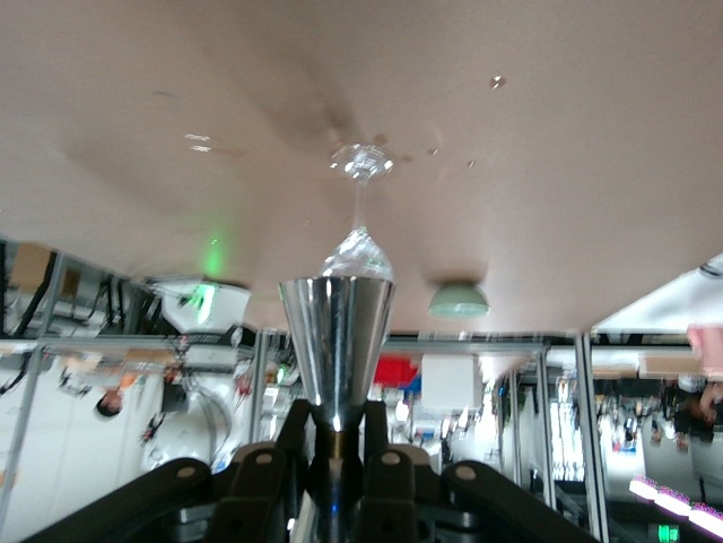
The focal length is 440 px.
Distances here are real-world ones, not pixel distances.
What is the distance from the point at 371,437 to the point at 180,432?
0.94 m

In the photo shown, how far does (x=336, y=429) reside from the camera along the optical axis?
13.8 centimetres

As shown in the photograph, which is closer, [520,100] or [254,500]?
[254,500]

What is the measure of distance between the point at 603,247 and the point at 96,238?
33.68 inches

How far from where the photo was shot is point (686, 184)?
50.3 cm

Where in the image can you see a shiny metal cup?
[336,345]

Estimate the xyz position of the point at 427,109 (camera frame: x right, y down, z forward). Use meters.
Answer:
(0.056, -0.150, 0.392)

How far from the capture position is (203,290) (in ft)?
3.28

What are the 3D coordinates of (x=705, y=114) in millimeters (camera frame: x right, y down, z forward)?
(301, -143, 385)

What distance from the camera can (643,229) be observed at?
2.072 ft

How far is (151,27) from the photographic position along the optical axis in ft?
1.03

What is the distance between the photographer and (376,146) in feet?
1.49

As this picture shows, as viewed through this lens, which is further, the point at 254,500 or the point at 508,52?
the point at 508,52

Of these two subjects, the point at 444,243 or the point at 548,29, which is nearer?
the point at 548,29

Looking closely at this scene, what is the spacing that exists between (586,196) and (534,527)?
0.53 metres

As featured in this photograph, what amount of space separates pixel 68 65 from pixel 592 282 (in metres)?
0.93

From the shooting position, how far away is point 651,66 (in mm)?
332

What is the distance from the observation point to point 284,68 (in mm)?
349
